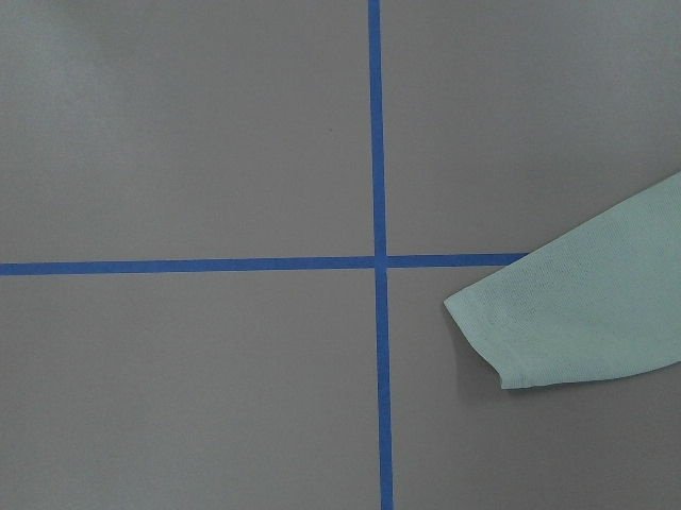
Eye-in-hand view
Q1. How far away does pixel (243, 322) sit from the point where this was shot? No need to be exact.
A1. 40cm.

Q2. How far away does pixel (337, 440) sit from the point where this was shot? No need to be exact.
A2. 40cm.

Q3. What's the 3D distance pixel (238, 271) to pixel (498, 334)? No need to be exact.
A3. 22cm.

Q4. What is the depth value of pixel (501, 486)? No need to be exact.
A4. 39cm.

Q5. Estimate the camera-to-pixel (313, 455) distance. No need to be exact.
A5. 39cm.

